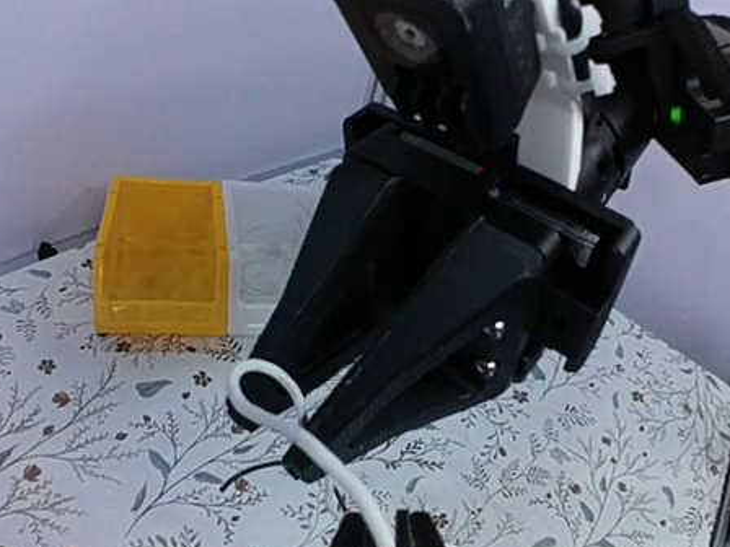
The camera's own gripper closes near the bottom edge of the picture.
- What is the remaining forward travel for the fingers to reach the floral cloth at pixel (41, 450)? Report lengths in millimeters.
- approximately 192 mm
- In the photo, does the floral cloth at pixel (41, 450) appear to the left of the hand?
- yep
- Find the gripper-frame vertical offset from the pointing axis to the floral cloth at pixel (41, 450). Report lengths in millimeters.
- down 206 mm
